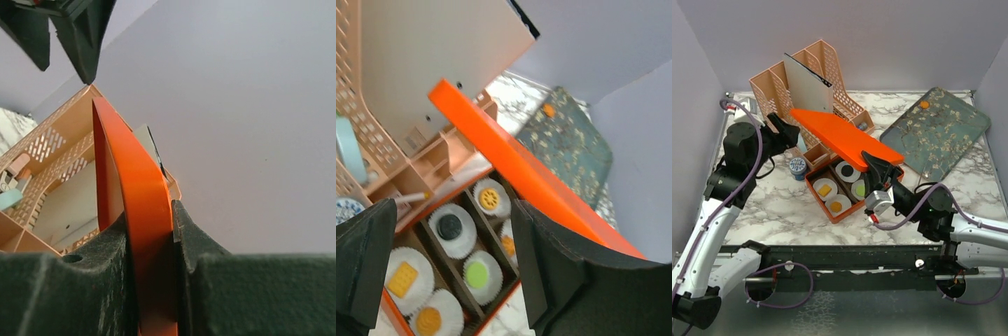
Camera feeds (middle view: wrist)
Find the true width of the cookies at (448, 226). 4.6 cm
